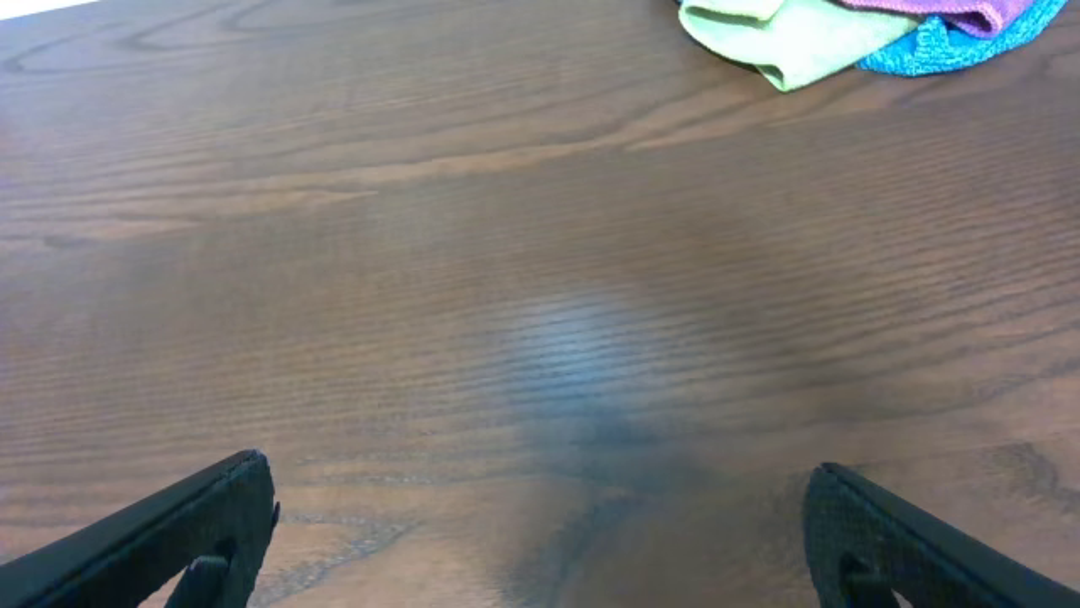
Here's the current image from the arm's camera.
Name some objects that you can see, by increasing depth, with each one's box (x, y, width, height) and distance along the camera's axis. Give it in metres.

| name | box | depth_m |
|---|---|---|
| blue cloth | [857, 0, 209, 76] | 0.282 |
| light green cloth | [680, 0, 238, 91] | 0.296 |

